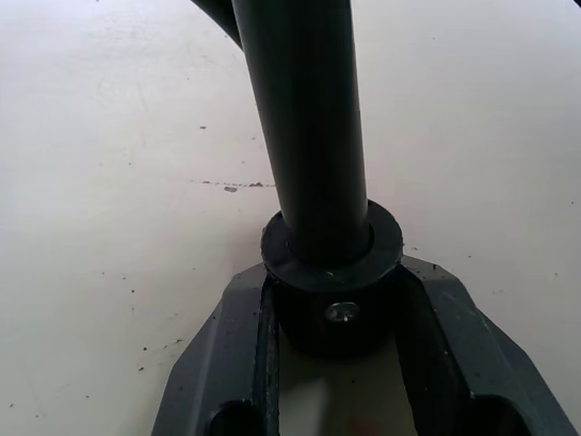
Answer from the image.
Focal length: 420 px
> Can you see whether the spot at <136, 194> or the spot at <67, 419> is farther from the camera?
The spot at <136, 194>
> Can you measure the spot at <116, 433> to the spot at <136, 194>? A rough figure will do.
About 8 cm
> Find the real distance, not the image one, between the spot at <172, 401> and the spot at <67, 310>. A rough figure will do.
About 6 cm
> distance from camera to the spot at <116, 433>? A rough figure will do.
About 9 cm
